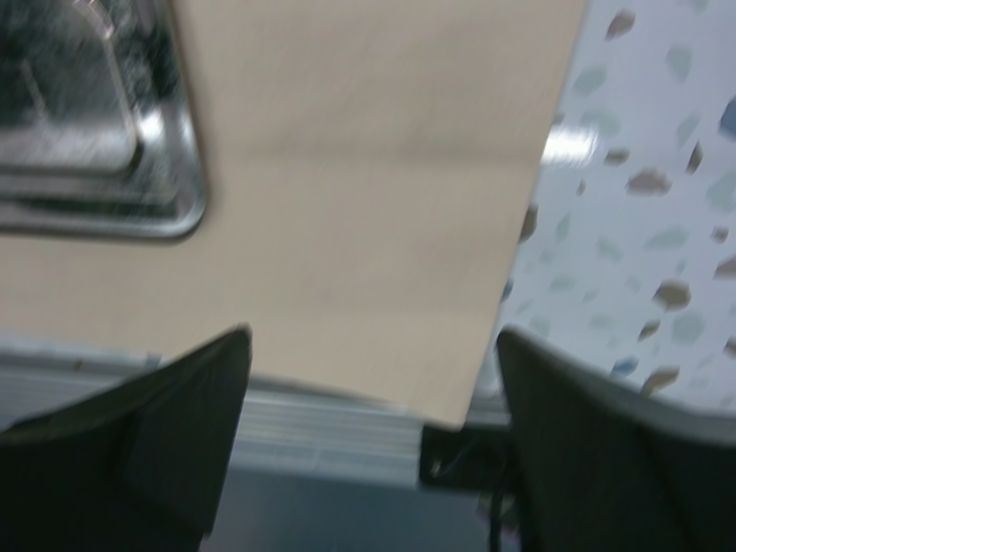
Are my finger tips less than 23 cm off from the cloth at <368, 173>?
Yes
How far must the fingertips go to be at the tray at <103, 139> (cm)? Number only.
19.8
